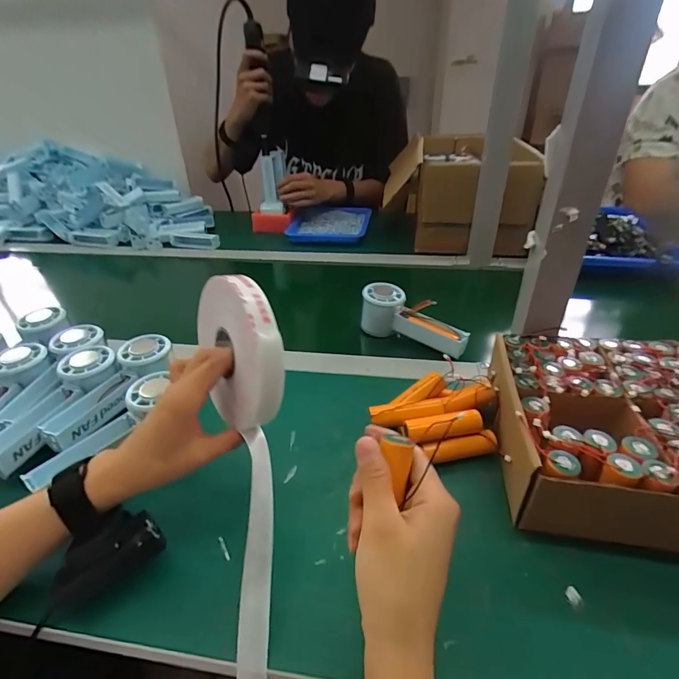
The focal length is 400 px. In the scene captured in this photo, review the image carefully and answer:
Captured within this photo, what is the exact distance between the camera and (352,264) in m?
0.795

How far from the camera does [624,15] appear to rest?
0.887 ft

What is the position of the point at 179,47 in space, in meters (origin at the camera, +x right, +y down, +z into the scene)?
(-0.354, -0.648, 0.881)

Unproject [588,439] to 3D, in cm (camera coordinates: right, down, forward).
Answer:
(18.9, 7.6, 31.2)

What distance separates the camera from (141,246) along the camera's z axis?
2.797ft

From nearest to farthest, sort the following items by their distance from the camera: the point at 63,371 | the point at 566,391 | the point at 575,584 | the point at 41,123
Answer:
the point at 575,584 < the point at 566,391 < the point at 63,371 < the point at 41,123

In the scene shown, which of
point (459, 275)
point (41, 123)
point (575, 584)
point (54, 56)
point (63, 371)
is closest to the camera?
point (575, 584)

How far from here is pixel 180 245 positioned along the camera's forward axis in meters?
0.861

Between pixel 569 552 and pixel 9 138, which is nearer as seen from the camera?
pixel 569 552

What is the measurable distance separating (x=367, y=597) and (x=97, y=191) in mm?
996

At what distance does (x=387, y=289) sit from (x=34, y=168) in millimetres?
1021

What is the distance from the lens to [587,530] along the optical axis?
313 mm

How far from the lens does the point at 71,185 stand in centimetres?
91.4

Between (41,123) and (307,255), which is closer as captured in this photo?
(307,255)

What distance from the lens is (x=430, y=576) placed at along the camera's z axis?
8.10 inches

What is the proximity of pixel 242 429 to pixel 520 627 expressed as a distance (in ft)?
0.777

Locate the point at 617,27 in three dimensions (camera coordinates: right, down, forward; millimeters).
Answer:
(189, -213, 277)

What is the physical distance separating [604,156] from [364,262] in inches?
19.52

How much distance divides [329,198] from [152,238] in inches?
16.34

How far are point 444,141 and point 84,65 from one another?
2.722 feet

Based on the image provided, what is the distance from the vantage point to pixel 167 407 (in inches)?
11.54

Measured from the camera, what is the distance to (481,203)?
2.359ft
